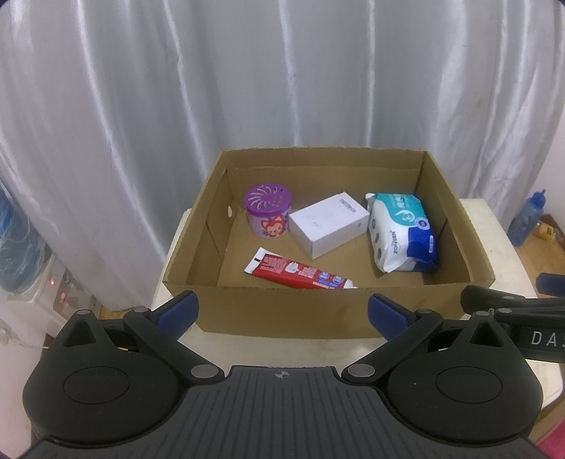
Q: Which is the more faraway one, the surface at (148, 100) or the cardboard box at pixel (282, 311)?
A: surface at (148, 100)
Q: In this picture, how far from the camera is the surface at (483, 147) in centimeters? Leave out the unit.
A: 53.3
